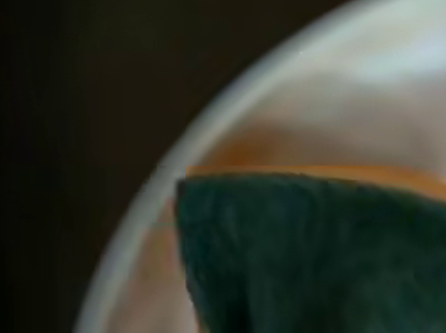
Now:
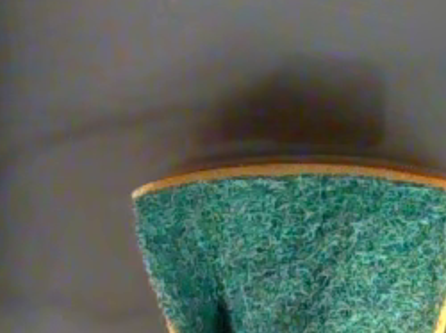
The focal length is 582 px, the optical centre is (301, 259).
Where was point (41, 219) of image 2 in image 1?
out of view
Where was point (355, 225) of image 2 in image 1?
moved
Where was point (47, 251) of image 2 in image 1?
out of view
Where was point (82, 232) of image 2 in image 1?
out of view
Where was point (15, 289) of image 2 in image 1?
out of view
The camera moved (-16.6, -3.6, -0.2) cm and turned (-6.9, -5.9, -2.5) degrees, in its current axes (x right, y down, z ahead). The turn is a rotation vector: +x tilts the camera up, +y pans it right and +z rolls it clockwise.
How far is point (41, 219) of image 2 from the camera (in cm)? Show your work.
Same point in image 1: out of view, so can't triangulate
Depth by eye: about 11.8 cm
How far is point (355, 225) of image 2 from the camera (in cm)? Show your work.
Same point in image 1: it moved, so can't triangulate
Depth by eye: about 9.8 cm
